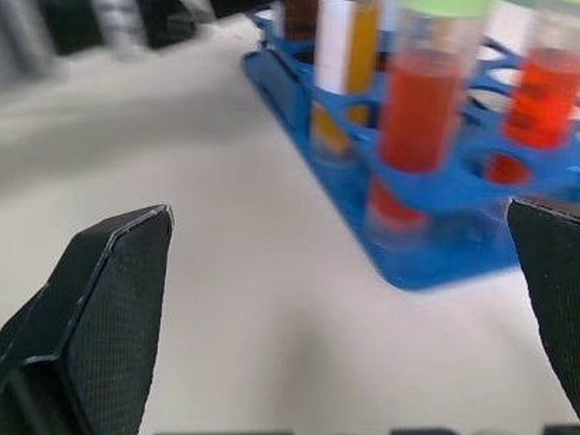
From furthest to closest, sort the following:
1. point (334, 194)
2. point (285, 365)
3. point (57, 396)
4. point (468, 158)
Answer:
1. point (334, 194)
2. point (468, 158)
3. point (285, 365)
4. point (57, 396)

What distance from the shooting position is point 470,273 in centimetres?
22.8

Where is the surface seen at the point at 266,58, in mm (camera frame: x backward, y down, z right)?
(-331, -94, -13)

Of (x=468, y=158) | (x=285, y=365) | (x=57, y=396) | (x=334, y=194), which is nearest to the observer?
(x=57, y=396)

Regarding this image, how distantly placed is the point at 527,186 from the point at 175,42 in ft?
0.56

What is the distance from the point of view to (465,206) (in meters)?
0.20

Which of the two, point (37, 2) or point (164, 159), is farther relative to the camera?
point (164, 159)

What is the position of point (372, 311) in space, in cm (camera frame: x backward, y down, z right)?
(-22.0, 3.7, 3.2)

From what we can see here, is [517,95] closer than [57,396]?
No

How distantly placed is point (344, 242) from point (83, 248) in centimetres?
18.4

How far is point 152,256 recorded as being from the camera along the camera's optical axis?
0.09 meters

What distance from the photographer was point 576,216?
0.08 m

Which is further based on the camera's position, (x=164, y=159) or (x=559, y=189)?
(x=164, y=159)

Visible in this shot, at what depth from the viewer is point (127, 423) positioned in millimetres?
77

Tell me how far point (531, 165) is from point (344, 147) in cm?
8.2

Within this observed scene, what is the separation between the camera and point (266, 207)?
0.884 feet

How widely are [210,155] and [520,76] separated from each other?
0.16 meters

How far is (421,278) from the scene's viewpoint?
222 mm

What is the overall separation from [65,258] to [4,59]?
7.46 inches

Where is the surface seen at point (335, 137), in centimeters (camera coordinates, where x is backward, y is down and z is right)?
(-26.4, -3.8, 2.2)

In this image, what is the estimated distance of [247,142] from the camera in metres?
0.32

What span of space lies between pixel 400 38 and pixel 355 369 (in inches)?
4.53

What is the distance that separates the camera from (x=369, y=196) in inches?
9.17
